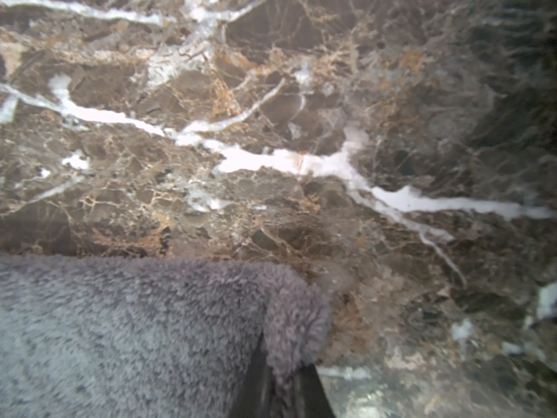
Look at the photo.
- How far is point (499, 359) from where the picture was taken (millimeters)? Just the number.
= 93
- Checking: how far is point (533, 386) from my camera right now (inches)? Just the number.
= 3.6
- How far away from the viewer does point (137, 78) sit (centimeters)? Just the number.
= 10.4
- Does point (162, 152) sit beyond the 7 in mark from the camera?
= Nope.
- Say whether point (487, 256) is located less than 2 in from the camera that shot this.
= Nope.
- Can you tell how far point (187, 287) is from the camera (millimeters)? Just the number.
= 99
